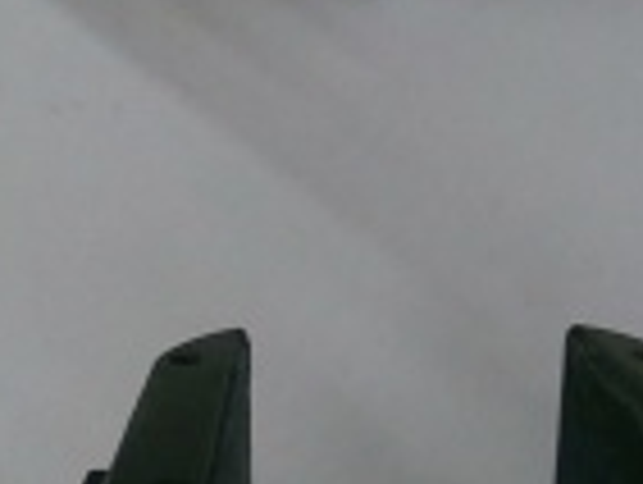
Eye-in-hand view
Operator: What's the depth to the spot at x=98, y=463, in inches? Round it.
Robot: 6 in
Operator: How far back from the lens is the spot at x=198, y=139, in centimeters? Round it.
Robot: 18 cm
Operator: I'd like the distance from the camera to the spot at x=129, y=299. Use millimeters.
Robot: 169 mm
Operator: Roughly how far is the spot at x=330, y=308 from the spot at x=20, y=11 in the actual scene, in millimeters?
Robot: 89 mm
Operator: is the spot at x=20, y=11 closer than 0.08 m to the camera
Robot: no
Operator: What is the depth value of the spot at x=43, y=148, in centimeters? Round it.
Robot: 18 cm
